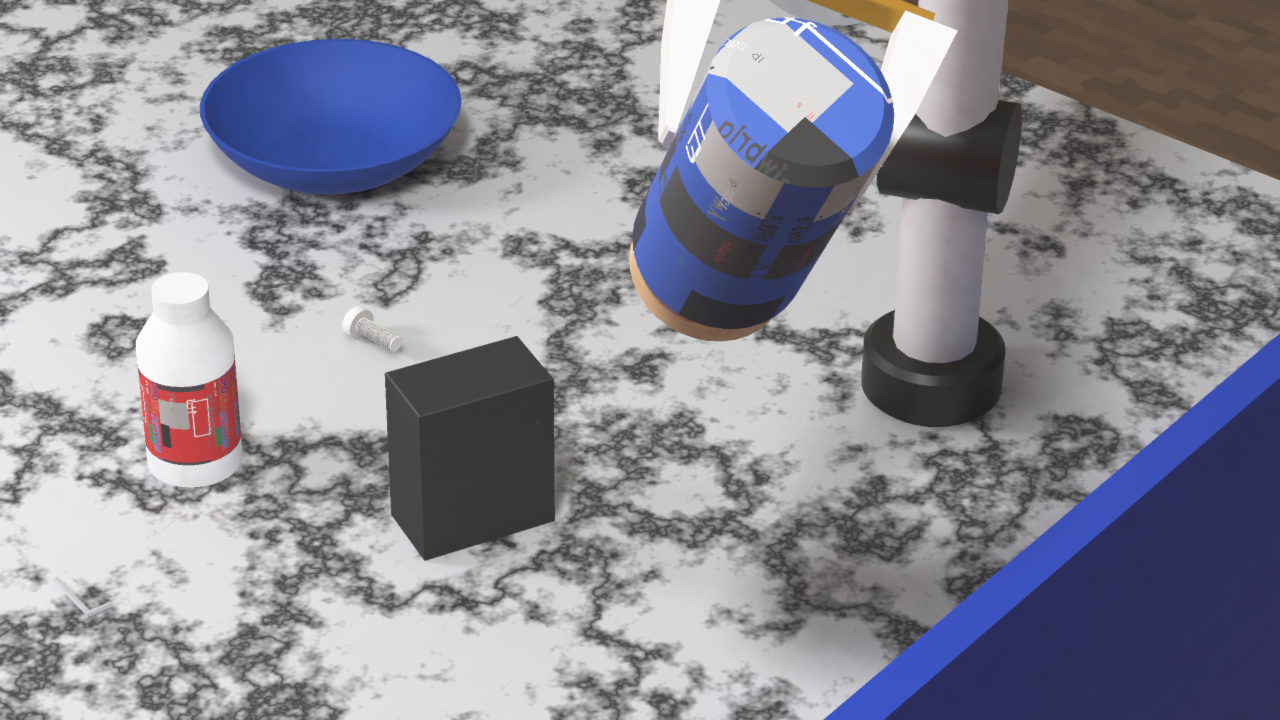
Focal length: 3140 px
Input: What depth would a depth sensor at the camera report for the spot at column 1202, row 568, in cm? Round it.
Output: 159 cm
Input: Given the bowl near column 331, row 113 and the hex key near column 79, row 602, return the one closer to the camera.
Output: the hex key
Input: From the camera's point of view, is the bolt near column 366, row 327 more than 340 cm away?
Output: no
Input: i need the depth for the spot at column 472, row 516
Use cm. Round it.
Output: 166 cm
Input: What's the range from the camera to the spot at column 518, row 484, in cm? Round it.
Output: 166 cm
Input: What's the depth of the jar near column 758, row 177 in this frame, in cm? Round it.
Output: 118 cm
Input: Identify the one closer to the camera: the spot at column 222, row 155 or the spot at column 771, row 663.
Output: the spot at column 771, row 663
